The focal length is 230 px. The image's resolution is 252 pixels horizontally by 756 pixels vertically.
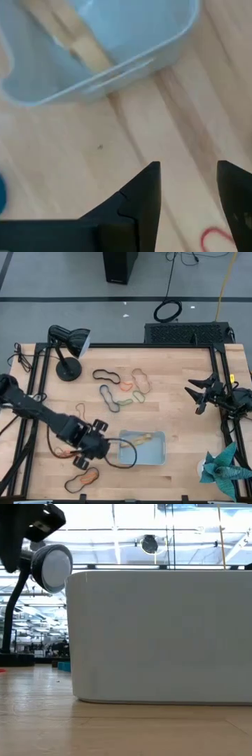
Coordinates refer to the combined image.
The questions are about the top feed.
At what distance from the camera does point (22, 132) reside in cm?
24.4

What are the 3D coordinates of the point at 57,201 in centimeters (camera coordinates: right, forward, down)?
(-6.6, 23.6, 7.4)

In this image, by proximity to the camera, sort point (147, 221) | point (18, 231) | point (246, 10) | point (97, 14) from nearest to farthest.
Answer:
point (18, 231), point (147, 221), point (246, 10), point (97, 14)

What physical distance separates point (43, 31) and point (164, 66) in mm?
120

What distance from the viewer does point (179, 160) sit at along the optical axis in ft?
0.671

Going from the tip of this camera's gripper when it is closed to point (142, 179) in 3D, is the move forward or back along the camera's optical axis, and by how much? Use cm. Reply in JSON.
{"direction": "back", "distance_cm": 2.2}

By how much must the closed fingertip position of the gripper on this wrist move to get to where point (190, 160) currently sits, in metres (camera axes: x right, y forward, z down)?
(0.030, 0.096, 0.012)

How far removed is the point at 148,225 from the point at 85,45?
0.160 m

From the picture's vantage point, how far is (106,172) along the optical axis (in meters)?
0.223

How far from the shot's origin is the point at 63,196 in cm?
23.4

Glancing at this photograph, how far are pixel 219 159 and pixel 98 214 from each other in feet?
0.533

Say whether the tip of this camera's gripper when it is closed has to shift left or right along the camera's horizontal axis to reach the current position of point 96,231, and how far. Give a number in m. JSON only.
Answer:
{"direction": "left", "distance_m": 0.034}

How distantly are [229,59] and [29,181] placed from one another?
22.5cm

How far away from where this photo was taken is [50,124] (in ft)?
0.776

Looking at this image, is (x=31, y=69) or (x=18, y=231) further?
(x=31, y=69)

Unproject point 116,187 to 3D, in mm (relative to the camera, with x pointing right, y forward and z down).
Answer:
(-8, 220, 58)

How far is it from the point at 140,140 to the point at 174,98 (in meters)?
0.050

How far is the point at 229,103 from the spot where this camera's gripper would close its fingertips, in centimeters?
11.5

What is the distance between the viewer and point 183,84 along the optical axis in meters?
0.203

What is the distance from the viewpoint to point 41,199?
0.788 ft

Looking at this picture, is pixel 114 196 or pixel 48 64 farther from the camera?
pixel 48 64

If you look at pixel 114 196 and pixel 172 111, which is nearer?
pixel 114 196

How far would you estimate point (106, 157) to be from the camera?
0.223 metres

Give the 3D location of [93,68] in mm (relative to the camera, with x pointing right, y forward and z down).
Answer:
(-25, 189, -46)

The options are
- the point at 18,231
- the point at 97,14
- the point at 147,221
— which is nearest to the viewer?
the point at 18,231

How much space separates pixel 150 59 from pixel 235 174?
0.292 feet

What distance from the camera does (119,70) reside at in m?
0.136
